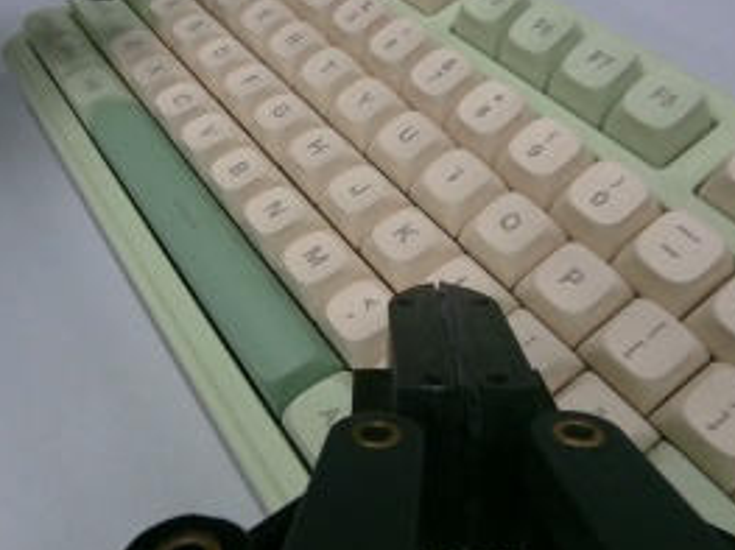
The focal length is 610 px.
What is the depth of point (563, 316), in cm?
12.3
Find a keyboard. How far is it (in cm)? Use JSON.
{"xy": [347, 132], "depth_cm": 16.4}
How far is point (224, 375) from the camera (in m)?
0.134
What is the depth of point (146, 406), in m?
0.159
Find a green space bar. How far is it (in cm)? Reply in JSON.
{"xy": [283, 355], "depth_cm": 12.9}
